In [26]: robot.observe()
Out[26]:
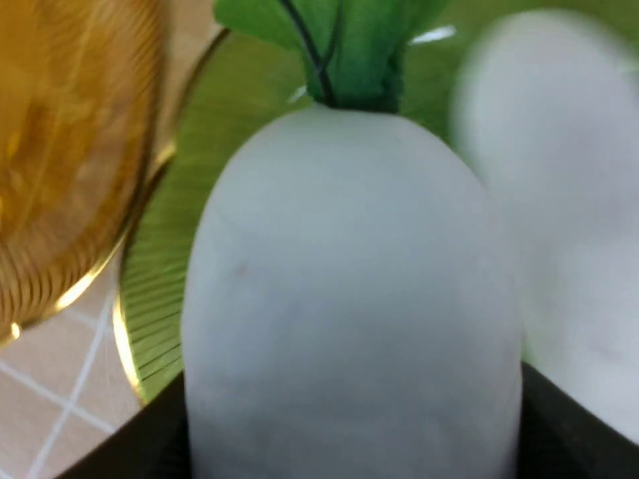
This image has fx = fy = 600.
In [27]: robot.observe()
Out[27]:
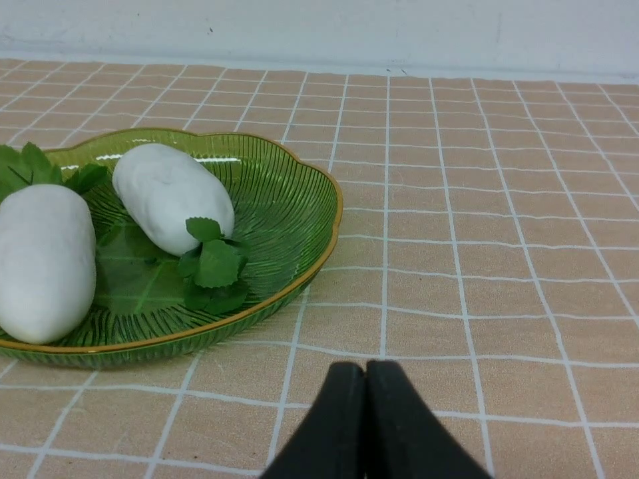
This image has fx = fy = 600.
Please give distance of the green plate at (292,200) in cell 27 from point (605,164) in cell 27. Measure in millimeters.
My estimate is 286 mm.
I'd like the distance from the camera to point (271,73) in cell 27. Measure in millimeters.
743 mm.
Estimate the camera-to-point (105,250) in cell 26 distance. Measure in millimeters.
I'd say 233 mm.
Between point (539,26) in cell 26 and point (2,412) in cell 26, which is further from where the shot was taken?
It's point (2,412) in cell 26.
